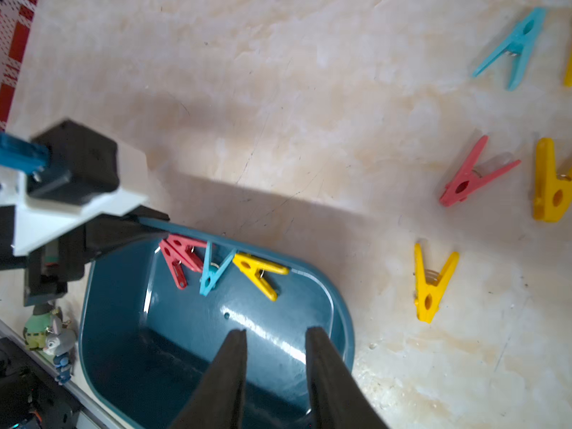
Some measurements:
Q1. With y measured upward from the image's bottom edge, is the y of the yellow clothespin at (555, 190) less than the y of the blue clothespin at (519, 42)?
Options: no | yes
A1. yes

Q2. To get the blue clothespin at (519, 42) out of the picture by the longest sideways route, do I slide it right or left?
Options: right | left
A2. left

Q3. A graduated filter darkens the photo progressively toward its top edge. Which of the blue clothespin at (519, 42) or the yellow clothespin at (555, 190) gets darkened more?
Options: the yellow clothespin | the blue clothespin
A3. the blue clothespin

